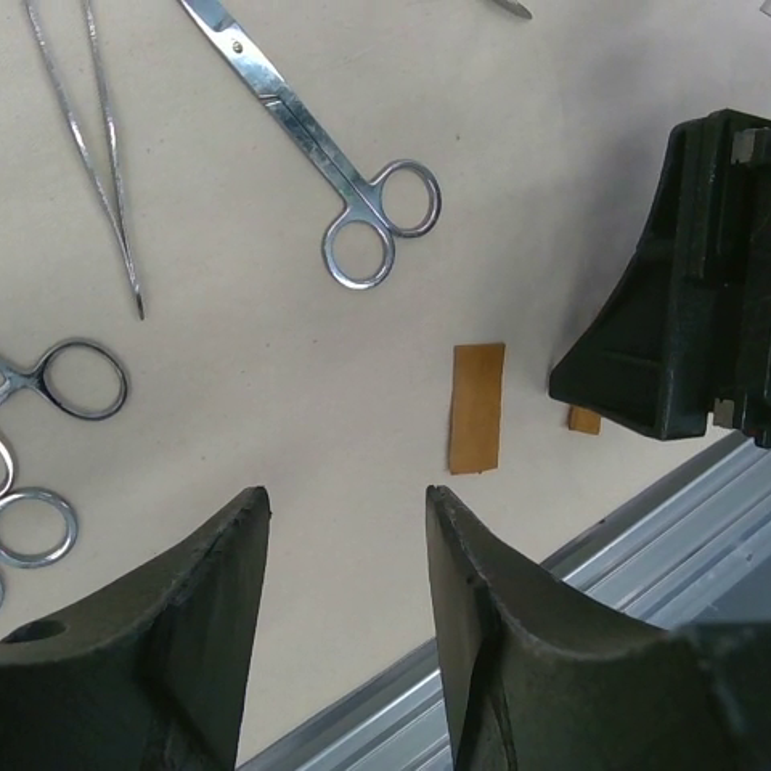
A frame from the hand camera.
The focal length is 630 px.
* **depth to the scissors at (363, 193):** 0.22 m
